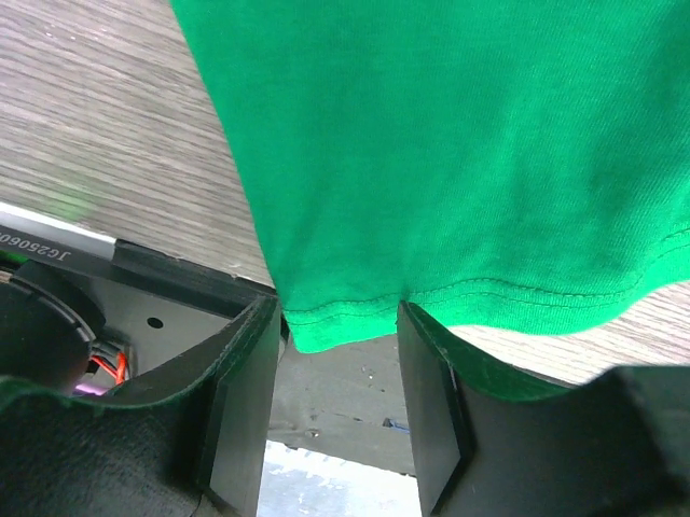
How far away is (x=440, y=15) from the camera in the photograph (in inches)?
3.83

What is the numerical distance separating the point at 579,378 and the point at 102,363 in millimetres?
207

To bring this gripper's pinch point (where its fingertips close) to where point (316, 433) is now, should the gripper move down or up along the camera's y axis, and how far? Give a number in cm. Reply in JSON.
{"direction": "down", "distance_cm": 7.1}

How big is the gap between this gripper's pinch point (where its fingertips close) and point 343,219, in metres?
0.04

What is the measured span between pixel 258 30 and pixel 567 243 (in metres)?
0.11

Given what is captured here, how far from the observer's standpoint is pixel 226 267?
152mm

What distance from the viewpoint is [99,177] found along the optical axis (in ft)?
0.43

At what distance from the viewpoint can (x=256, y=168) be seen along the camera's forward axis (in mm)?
126

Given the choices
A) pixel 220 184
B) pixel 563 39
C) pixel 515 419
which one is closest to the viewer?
pixel 515 419

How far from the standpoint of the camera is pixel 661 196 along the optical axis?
11.8 cm

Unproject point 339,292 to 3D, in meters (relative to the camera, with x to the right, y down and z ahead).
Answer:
(-0.003, 0.011, 0.151)

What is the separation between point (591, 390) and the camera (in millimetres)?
40

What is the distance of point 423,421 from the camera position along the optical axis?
0.340 feet

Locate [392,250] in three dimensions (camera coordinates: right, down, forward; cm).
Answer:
(1.6, -0.3, 14.2)

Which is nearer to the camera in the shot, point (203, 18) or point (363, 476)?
point (203, 18)

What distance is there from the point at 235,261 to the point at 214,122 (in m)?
0.05

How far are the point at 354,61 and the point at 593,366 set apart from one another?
6.12 inches

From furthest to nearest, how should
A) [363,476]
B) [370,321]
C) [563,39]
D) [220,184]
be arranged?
[363,476]
[370,321]
[220,184]
[563,39]

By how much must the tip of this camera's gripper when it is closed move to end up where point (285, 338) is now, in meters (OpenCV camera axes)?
(-0.021, 0.013, 0.022)

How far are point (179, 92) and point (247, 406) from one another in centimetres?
8.4

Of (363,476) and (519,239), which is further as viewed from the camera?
(363,476)

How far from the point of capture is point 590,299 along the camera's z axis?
0.14 meters

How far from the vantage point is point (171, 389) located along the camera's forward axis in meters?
0.07

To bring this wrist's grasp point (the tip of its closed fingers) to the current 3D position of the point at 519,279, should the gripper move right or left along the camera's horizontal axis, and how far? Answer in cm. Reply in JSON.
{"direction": "right", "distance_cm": 6.3}

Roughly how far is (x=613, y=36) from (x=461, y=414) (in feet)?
0.31

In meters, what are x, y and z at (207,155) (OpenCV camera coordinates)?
(-0.041, -0.031, 0.125)

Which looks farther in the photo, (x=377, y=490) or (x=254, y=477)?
(x=377, y=490)
